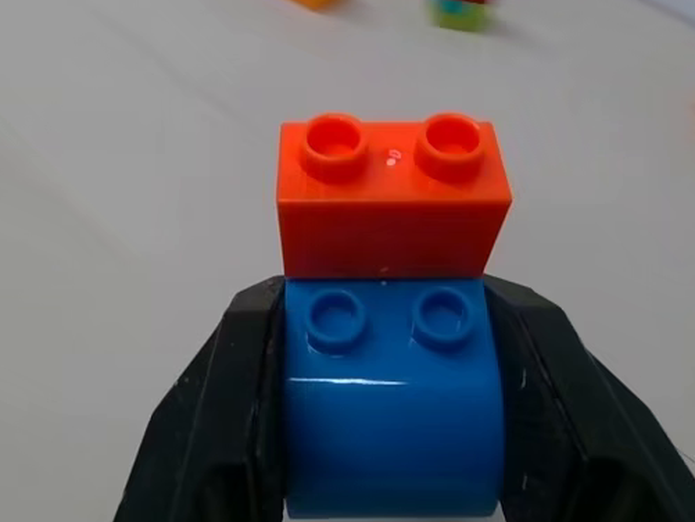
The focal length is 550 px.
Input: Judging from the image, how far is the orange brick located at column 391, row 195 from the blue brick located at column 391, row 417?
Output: 2.9cm
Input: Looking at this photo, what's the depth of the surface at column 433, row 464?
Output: 7.3cm
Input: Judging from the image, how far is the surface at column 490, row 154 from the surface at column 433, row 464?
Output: 4.3cm
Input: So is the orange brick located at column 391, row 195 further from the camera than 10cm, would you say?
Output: no
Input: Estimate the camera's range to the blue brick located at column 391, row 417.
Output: 7.3cm
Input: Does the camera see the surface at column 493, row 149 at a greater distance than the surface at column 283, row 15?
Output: no
